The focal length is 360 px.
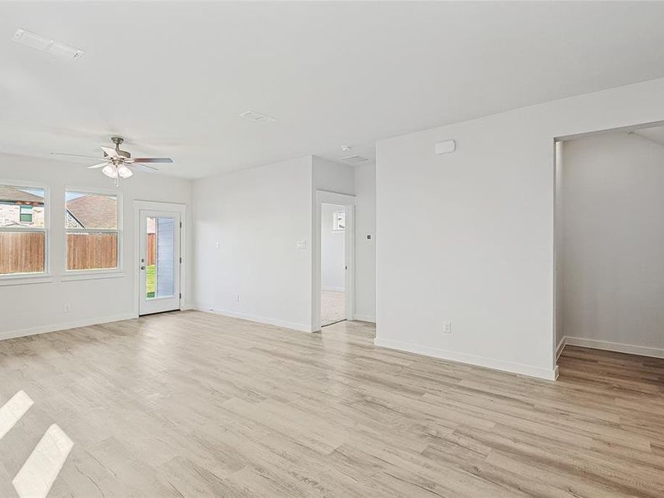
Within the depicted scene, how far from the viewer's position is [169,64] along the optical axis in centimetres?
285

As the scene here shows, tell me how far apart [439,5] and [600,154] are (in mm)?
3948

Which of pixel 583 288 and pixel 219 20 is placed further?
pixel 583 288

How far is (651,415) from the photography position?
287 cm

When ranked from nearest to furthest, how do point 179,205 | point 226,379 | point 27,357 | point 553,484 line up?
point 553,484, point 226,379, point 27,357, point 179,205

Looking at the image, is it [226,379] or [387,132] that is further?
[387,132]

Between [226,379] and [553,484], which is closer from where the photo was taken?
[553,484]

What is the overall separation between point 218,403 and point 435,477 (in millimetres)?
1919

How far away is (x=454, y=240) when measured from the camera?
4.26 m

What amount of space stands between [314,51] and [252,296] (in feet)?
15.9

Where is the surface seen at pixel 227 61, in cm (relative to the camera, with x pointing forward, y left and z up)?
(280, 81, 145)

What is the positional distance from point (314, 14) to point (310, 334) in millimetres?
4382

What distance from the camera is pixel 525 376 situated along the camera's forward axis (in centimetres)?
374

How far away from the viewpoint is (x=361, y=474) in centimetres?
219

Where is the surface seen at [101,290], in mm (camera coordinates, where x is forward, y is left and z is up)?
(6558, 4136, -752)

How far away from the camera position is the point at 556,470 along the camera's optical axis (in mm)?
2199

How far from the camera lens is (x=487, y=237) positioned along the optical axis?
4017mm

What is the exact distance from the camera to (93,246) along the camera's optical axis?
256 inches

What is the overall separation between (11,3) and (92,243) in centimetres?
515

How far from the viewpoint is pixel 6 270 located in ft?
18.4

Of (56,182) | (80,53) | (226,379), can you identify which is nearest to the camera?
(80,53)

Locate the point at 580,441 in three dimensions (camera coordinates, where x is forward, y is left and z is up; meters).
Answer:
(2.50, -1.73, -1.34)

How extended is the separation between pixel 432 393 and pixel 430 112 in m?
2.88
